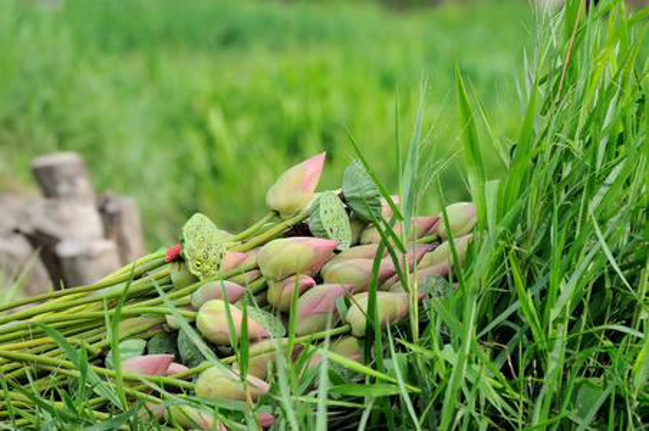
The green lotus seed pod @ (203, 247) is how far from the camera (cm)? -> 143 cm
